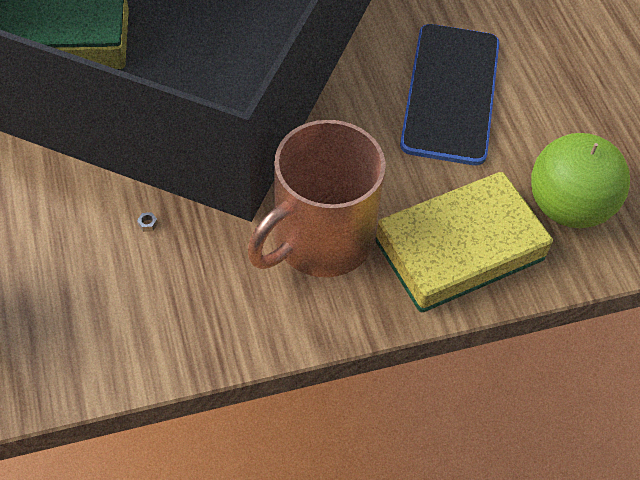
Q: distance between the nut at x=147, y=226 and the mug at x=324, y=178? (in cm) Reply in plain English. Taking depth into account, the nut at x=147, y=226 and the mug at x=324, y=178 are 13.8 cm apart.
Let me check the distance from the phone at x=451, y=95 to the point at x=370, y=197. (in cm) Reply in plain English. The Euclidean distance from the phone at x=451, y=95 to the point at x=370, y=197 measures 19.7 cm.
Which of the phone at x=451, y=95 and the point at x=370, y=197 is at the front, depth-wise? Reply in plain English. Out of the phone at x=451, y=95 and the point at x=370, y=197, closest to the camera is the point at x=370, y=197.
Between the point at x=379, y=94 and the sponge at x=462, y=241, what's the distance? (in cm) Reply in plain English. The point at x=379, y=94 and the sponge at x=462, y=241 sit about 17.5 cm from each other.
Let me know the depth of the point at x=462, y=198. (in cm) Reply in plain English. From the lens, the point at x=462, y=198 is about 71.8 cm away.
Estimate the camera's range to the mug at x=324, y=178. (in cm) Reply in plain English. Seen from the camera, the mug at x=324, y=178 lies at a depth of 72.7 cm.
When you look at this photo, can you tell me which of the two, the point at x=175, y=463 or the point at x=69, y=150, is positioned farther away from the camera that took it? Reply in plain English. Between the point at x=69, y=150 and the point at x=175, y=463, the one that lies farther from the camera is the point at x=175, y=463.
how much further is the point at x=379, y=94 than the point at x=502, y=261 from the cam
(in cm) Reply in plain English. From the camera, the point at x=379, y=94 is more distant than the point at x=502, y=261 by 11.8 cm.
